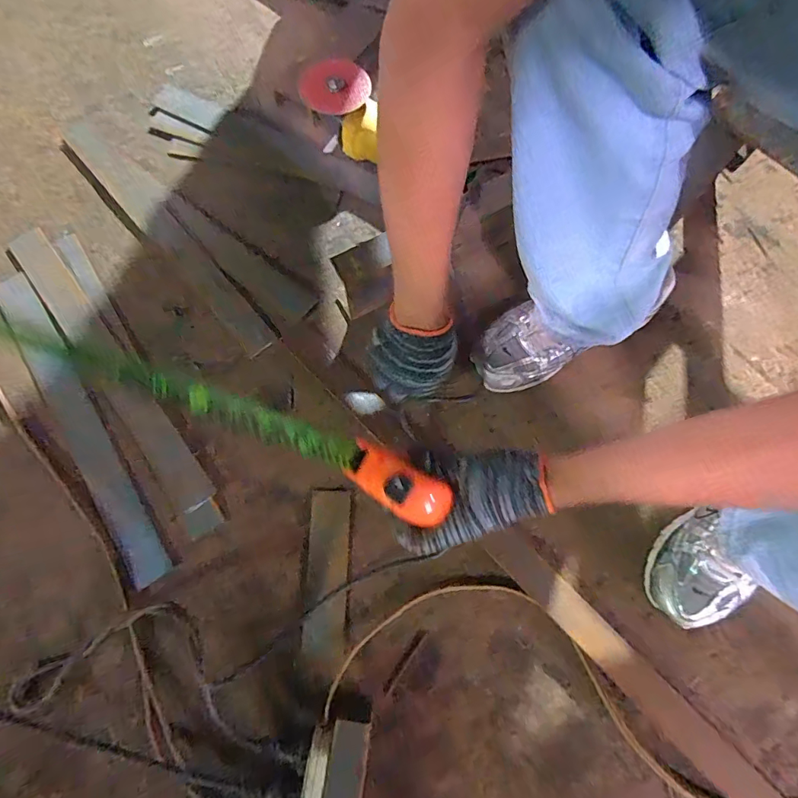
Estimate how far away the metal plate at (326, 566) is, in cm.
55.0
